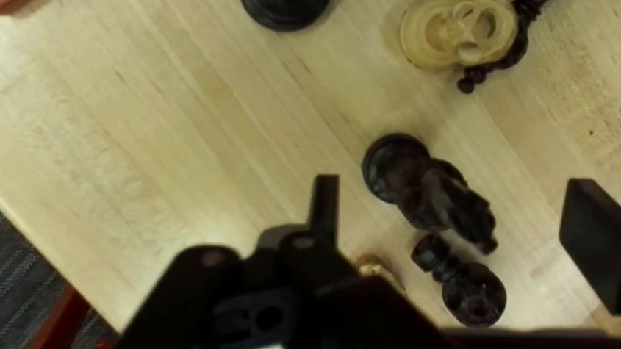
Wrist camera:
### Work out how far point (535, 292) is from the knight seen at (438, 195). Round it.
Approximately 13 centimeters.

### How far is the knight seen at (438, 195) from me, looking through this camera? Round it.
About 15 centimeters.

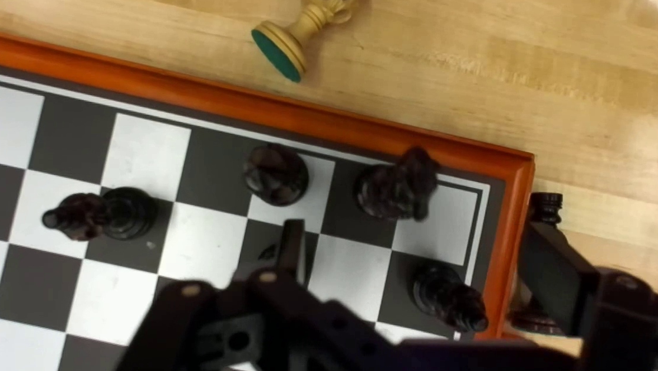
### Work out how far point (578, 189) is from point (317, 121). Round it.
Approximately 16 centimeters.

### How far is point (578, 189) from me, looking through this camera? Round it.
About 25 centimeters.

